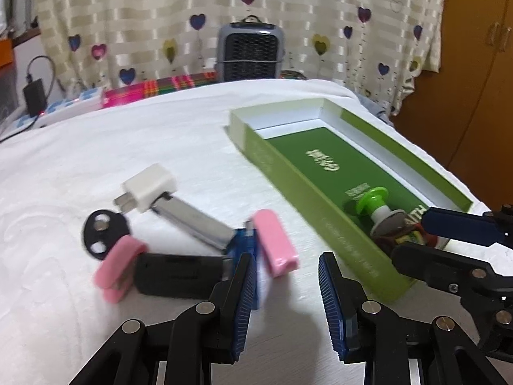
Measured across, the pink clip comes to 20 mm.
